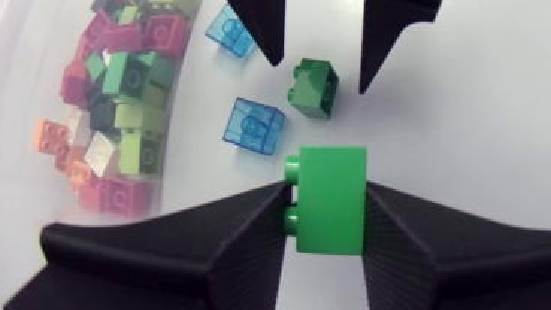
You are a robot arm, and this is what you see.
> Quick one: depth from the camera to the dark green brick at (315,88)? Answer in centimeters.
Its depth is about 20.3 centimeters.
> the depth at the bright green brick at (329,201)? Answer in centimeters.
Roughly 9.9 centimeters.
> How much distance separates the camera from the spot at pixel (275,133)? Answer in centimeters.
The depth is 23.1 centimeters.
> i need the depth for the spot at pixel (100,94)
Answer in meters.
The spot at pixel (100,94) sits about 0.195 meters away.
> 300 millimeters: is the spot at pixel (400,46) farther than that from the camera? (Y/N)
N
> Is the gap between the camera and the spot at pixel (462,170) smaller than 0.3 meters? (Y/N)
Y
